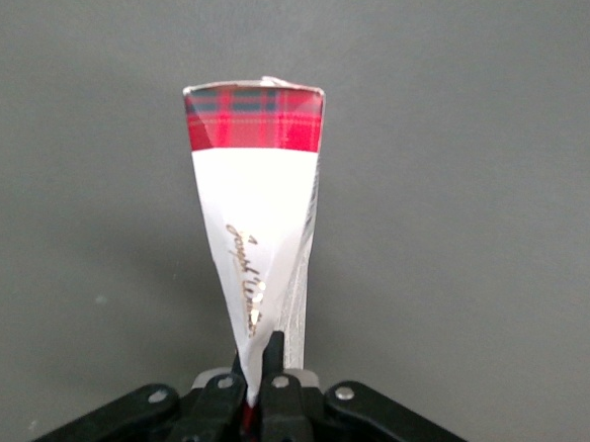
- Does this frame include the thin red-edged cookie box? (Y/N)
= Y
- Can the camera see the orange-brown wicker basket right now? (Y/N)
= N
